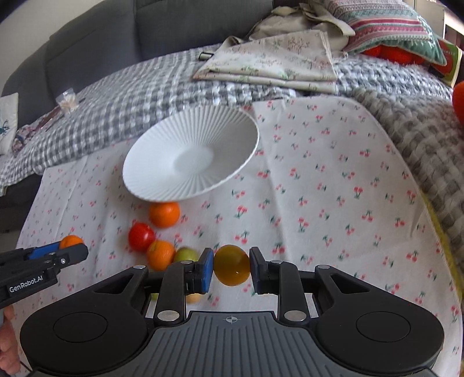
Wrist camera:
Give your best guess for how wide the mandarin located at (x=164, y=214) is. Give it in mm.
about 42 millimeters
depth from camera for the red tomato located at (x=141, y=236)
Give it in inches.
about 9.8 inches
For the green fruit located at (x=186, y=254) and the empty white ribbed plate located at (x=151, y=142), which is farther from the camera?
the empty white ribbed plate
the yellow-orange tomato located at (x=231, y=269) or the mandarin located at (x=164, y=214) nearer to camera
the yellow-orange tomato
